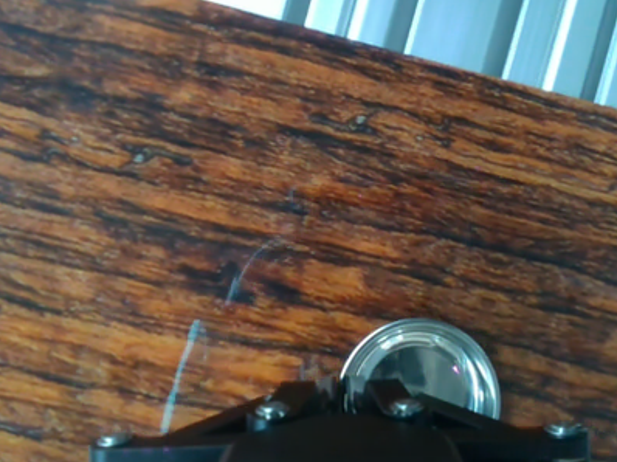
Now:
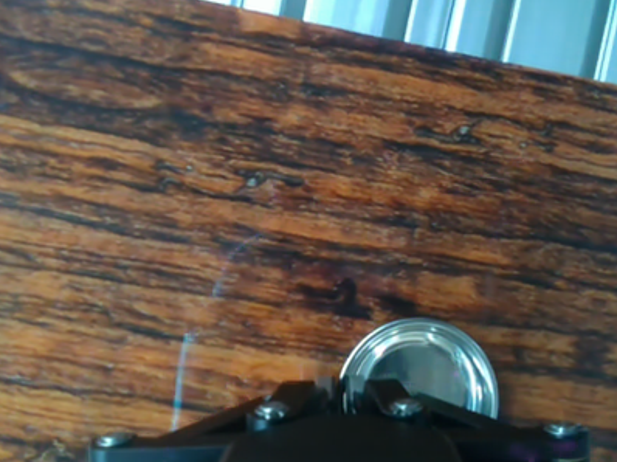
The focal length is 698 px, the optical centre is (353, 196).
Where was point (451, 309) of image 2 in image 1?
[337, 299]
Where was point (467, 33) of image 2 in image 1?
[369, 23]
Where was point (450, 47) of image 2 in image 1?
[351, 35]
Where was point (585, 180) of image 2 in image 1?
[481, 178]
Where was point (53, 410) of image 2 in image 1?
out of view
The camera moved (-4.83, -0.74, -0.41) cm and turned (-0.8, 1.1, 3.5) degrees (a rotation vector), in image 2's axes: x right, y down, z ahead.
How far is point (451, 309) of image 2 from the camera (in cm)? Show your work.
Match in image 1: (337, 299)
Lens distortion: small
With the camera's turn undone = (337, 299) rotated by (0.8, -1.1, -3.5) degrees = (330, 290)
Disparity in x = 330 − 451 = -121 px
Pixels from centre = 330 − 353 = -23 px
Depth = (focal length × move right − pixels from centre × move ahead) / disparity = (698 × (-4.83) − (-23) × (-0.41)) / (-121) = (-3371.34 − 9.43) / (-121) = -3380.77 / (-121) = 27.9 cm
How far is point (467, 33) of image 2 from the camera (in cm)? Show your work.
Match in image 1: (369, 23)
Lens distortion: small
With the camera's turn undone = (369, 23) rotated by (0.8, -1.1, -3.5) degrees = (345, 12)
Disparity in x = 345 − 467 = -122 px
Pixels from centre = 345 − 353 = -8 px
Depth = (focal length × move right − pixels from centre × move ahead) / disparity = (698 × (-4.83) − (-8) × (-0.41)) / (-122) = (-3371.34 − 3.28) / (-122) = -3374.62 / (-122) = 27.7 cm
